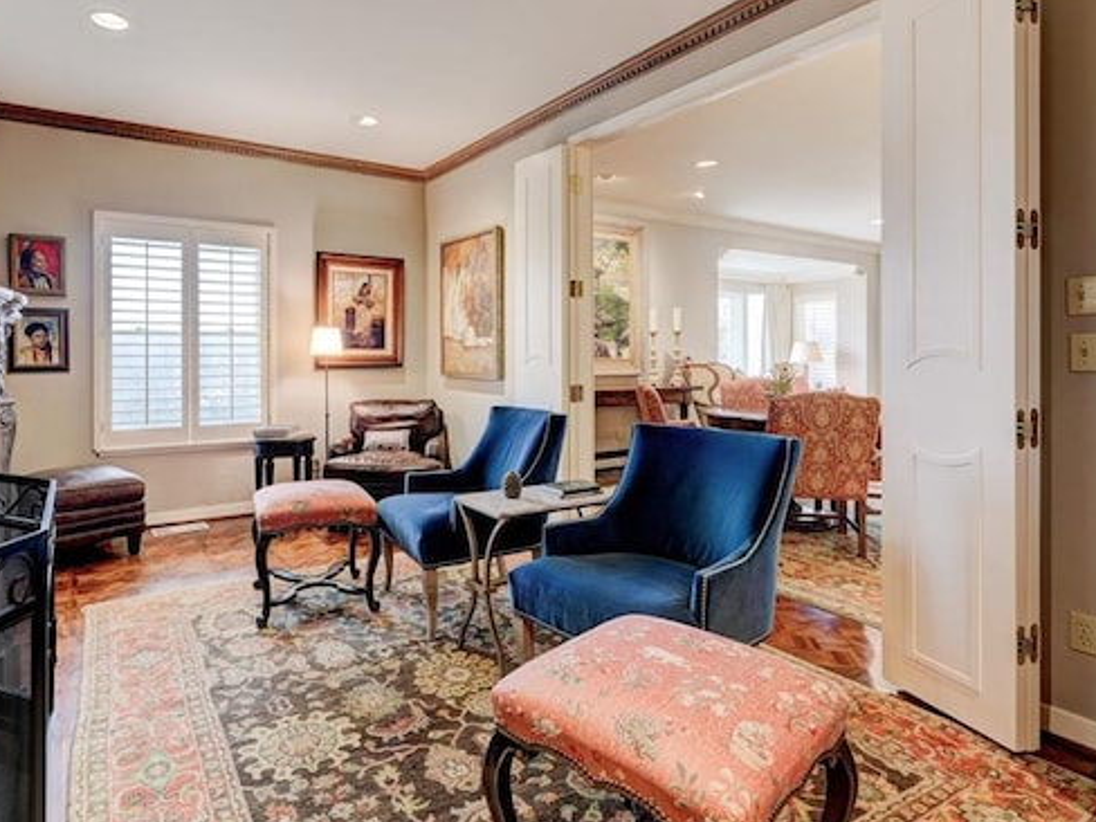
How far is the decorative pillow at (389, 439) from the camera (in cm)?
482.4
